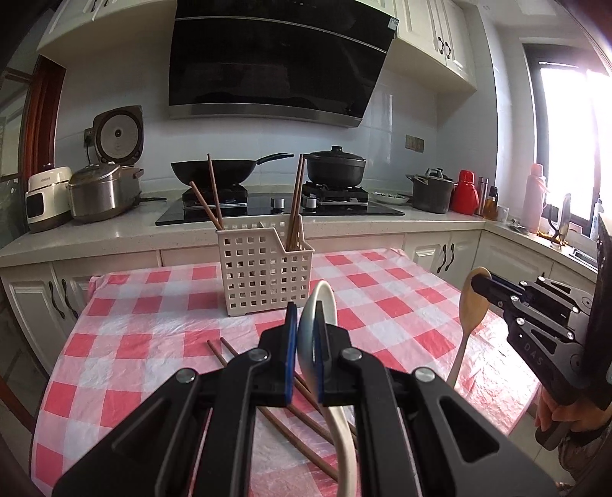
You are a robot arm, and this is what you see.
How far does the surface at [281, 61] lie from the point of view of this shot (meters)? 0.716 m
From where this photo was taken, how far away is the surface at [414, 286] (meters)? 0.493 m
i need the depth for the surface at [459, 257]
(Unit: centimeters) 94.4 cm
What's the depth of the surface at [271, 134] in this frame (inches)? 40.0 in
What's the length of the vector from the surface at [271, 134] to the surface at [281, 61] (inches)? 14.5 in
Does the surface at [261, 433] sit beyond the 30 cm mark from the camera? No
